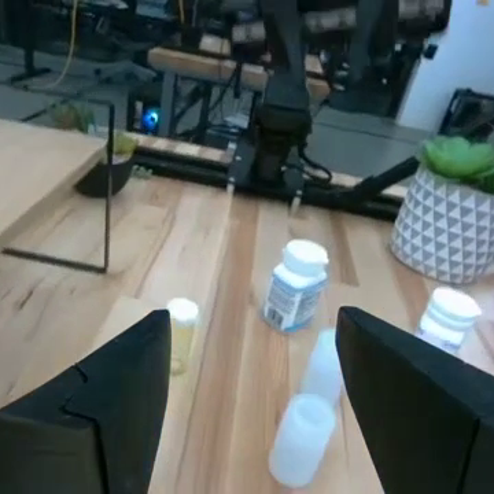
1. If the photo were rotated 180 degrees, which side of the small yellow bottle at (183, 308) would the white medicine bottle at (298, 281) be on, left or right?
left
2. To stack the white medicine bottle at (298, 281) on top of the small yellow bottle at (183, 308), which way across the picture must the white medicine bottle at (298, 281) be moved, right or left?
left
